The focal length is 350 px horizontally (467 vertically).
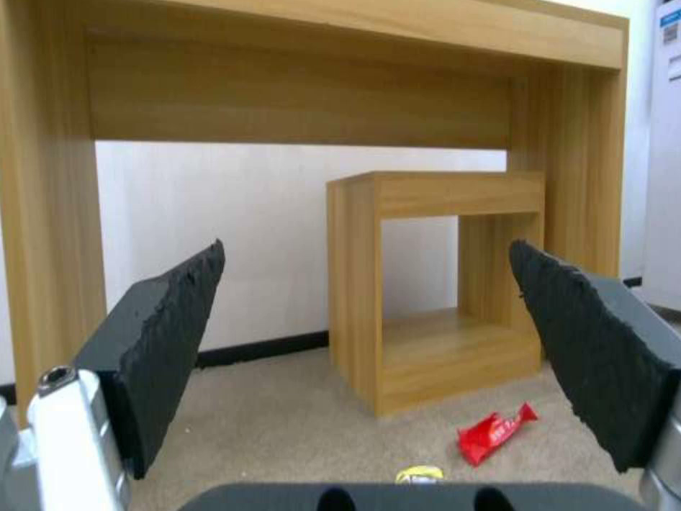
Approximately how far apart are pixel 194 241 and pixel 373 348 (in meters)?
0.68

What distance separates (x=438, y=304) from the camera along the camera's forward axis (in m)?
1.54

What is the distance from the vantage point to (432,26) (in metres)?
0.71

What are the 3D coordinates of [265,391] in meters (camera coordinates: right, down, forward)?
(-0.226, 0.306, 1.049)

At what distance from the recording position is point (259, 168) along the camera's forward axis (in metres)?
1.23

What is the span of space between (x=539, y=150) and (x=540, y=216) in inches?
7.96

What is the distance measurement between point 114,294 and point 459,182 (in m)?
1.07

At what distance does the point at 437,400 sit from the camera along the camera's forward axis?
3.160 feet

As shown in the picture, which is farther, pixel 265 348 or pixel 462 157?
pixel 462 157

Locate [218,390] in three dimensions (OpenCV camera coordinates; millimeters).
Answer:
(-370, 307, 1058)

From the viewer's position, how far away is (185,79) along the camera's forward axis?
2.889 ft

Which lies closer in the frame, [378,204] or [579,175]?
[378,204]

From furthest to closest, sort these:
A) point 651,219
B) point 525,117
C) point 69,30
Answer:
point 651,219, point 525,117, point 69,30

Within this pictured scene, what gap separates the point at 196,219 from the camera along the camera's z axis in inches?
46.06

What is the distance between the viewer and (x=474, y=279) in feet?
4.35

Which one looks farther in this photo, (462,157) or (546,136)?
(462,157)

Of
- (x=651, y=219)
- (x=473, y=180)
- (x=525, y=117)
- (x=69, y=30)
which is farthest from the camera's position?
(x=651, y=219)

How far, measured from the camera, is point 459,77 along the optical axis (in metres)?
1.16

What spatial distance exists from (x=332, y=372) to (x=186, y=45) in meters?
0.82

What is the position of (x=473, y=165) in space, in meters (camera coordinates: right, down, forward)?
(0.595, -0.303, 1.560)

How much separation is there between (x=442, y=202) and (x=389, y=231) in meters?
0.51

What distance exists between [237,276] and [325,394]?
45.4cm

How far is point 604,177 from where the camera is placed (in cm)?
96.1
